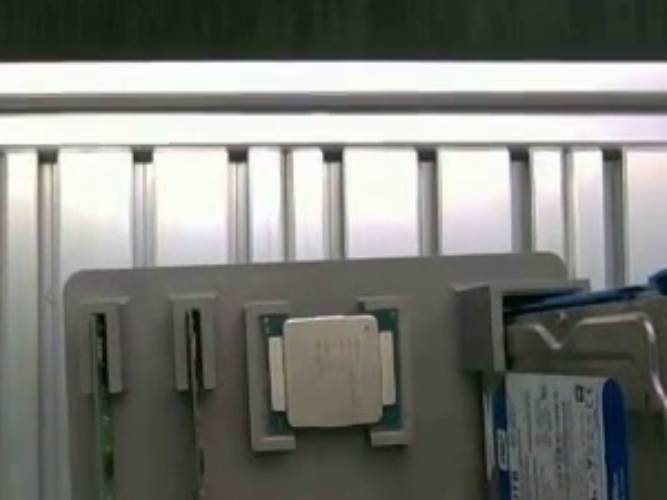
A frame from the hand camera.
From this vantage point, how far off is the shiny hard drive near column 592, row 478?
About 269 mm from the camera.
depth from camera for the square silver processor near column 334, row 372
345 mm, roughly.
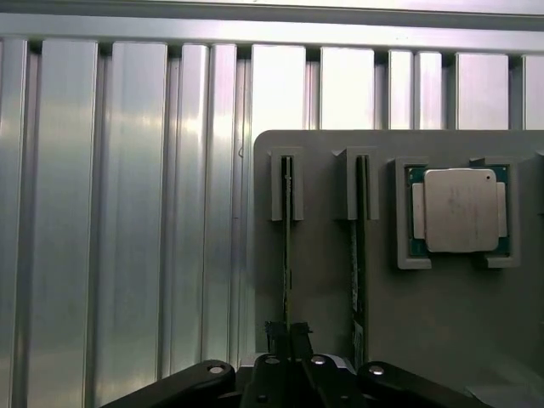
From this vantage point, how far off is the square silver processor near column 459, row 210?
About 170 mm from the camera.
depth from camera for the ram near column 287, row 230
162 mm, roughly.
